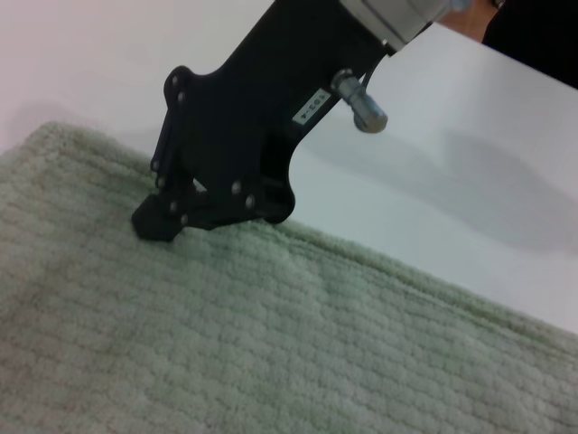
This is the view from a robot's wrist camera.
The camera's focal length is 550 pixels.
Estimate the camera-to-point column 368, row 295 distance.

29.5 cm

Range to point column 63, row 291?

24.5 cm

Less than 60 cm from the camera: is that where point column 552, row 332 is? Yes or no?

Yes

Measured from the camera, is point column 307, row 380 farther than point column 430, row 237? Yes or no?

No

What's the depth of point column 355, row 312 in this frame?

28.4 cm

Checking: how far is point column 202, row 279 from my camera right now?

27.0 cm

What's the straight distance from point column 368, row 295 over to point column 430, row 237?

8.4 cm

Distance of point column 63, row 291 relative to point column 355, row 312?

14.1 cm

